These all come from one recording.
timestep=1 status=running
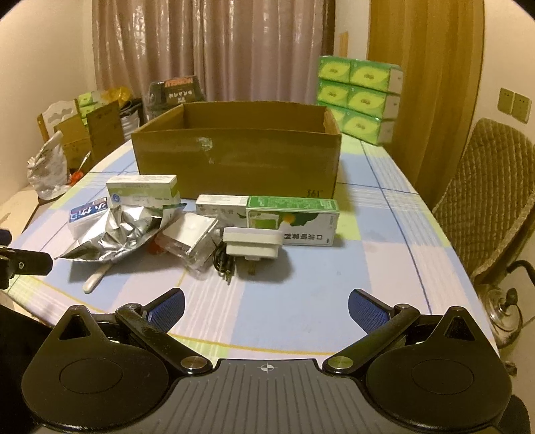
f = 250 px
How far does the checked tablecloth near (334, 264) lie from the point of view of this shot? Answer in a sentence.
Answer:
The checked tablecloth near (334, 264) has a depth from the camera of 30.4cm.
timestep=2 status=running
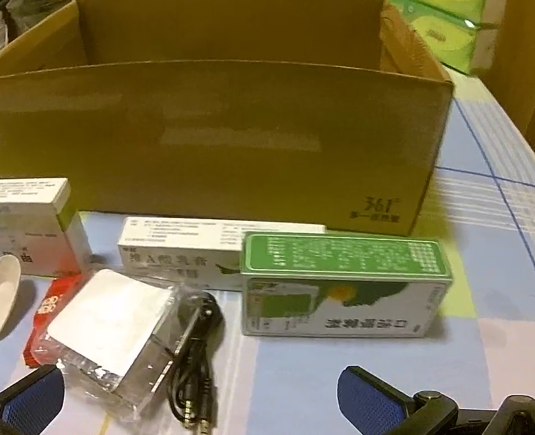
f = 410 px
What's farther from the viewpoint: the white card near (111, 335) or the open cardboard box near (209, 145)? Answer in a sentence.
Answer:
Between the white card near (111, 335) and the open cardboard box near (209, 145), the more distant from the lens is the open cardboard box.
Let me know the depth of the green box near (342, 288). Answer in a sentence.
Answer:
From the lens, the green box near (342, 288) is about 21.2cm away.
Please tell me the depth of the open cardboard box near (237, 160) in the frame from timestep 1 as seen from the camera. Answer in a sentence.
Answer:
The z-distance from the camera to the open cardboard box near (237, 160) in the frame from timestep 1 is 36.0cm.
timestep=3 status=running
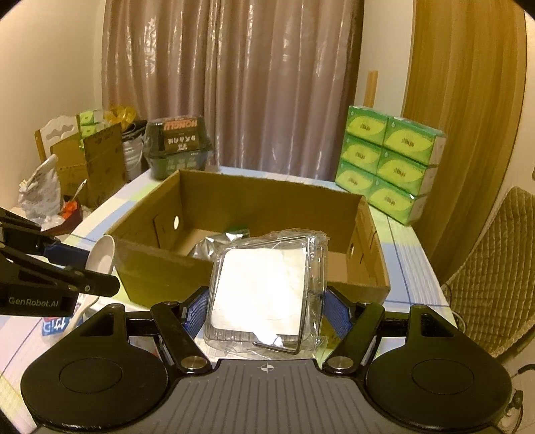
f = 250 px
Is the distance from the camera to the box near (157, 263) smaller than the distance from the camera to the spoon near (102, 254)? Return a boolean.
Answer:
false
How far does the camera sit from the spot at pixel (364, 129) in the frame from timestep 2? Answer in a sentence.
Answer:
Seen from the camera, the spot at pixel (364, 129) in the frame from timestep 2 lies at a depth of 25.0cm.
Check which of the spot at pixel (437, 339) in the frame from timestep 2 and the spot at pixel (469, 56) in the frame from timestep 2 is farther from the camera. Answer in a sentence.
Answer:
Given the spot at pixel (437, 339) in the frame from timestep 2 and the spot at pixel (469, 56) in the frame from timestep 2, the farther one from the lens is the spot at pixel (469, 56) in the frame from timestep 2.
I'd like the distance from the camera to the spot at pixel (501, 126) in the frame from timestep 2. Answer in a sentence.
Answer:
The depth of the spot at pixel (501, 126) in the frame from timestep 2 is 46.3cm.
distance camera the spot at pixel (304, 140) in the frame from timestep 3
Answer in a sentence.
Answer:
The spot at pixel (304, 140) in the frame from timestep 3 has a depth from the camera of 149.9cm.
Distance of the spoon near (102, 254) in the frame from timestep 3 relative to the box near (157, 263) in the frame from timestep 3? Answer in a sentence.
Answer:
As the crow flies, the box near (157, 263) in the frame from timestep 3 to the spoon near (102, 254) in the frame from timestep 3 is 7.9cm.
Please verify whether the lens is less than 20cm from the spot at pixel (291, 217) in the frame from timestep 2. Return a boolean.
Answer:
false
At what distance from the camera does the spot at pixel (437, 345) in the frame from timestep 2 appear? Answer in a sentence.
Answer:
The spot at pixel (437, 345) in the frame from timestep 2 has a depth from the camera of 24.0cm.
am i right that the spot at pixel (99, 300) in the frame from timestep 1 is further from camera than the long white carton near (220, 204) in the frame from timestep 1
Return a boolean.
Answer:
false
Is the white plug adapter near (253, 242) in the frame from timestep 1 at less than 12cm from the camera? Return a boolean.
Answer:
false
